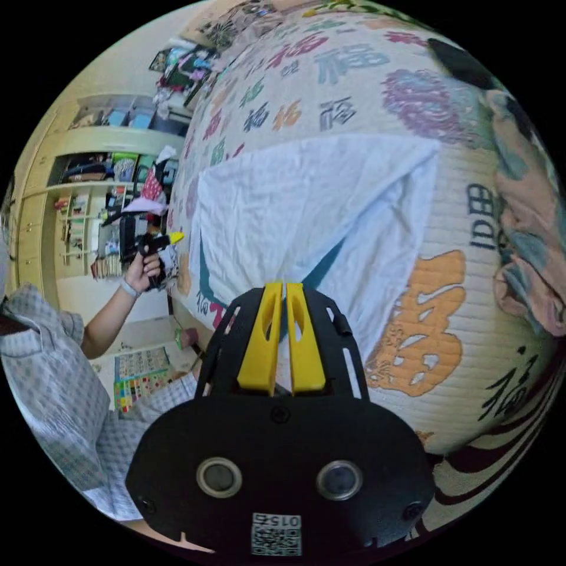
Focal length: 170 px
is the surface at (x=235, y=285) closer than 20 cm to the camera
No
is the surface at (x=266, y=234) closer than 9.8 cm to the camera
No
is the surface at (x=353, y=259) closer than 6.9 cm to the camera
No
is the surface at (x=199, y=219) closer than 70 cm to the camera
Yes
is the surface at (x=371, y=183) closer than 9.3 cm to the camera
No
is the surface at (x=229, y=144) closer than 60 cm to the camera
Yes
